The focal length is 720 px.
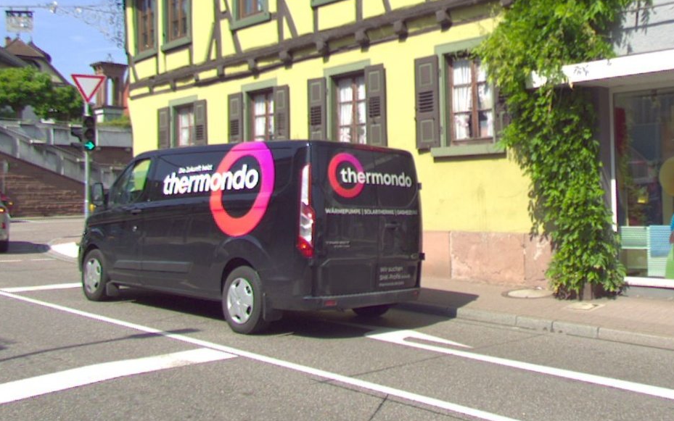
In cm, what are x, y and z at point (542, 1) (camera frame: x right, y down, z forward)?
(257, -253, 866)

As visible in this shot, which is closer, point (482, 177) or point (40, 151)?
point (482, 177)

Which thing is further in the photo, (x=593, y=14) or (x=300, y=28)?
(x=300, y=28)

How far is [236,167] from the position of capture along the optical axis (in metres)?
7.70

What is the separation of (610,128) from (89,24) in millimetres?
14232

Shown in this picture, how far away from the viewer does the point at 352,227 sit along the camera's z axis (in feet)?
21.8

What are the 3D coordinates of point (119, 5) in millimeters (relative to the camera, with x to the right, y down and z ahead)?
(-5395, -5014, 18693)

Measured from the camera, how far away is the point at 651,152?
923 centimetres

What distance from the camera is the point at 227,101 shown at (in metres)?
15.3

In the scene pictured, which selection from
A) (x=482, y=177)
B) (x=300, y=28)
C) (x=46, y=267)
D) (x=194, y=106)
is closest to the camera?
(x=482, y=177)

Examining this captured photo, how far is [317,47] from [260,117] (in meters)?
2.35

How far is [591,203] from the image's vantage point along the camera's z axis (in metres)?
8.49

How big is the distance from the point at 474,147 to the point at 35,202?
36.7m

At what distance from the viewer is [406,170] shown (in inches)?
276

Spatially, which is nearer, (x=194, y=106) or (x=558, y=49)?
(x=558, y=49)

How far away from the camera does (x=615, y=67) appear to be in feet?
25.5

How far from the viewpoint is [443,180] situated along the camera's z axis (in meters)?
7.42

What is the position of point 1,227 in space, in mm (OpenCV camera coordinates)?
(-7124, 327, 16715)

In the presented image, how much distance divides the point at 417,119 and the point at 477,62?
4.37 ft

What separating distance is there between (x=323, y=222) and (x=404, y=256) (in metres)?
0.92

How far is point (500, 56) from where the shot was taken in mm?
8873

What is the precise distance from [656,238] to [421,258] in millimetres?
3646

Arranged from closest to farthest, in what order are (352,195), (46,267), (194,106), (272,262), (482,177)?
(352,195), (272,262), (482,177), (46,267), (194,106)
